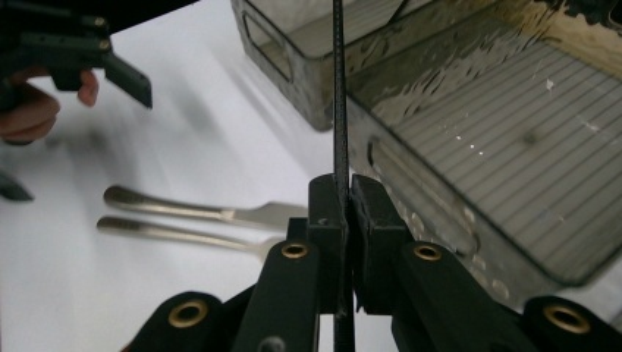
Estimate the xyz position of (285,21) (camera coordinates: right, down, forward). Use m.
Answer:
(-0.028, -0.171, 0.350)

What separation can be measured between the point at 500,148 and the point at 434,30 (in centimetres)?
10.8

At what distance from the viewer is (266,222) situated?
0.23 meters

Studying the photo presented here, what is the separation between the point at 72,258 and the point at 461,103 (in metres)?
0.33

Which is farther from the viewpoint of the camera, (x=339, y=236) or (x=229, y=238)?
(x=229, y=238)

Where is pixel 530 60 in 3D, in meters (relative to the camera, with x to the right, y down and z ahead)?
(0.207, -0.109, 0.298)

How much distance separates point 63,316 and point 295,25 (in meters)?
0.34

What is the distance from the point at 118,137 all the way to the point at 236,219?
0.522ft

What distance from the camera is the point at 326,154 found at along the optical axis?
262 millimetres

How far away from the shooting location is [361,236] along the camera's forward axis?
0.252 feet

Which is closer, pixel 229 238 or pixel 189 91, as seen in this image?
pixel 229 238

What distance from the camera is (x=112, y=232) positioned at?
0.793 ft

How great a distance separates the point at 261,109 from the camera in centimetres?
29.9

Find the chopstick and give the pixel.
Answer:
(338, 88)

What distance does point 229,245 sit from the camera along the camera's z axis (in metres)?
0.23

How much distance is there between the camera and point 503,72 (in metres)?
0.29

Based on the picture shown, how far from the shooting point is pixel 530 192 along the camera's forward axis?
0.22 m
